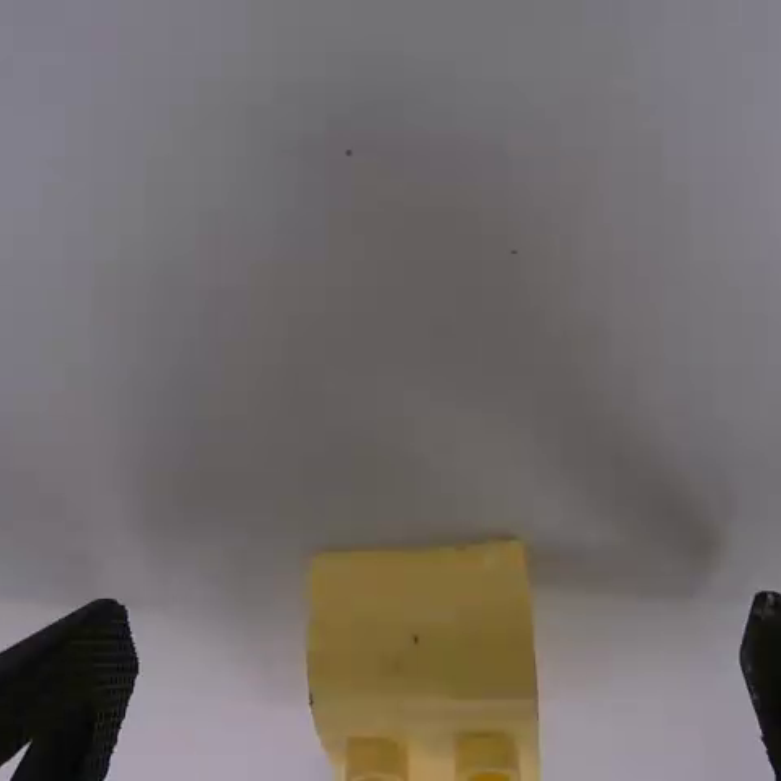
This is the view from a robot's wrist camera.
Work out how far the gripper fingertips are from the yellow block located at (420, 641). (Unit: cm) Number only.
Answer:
0.7
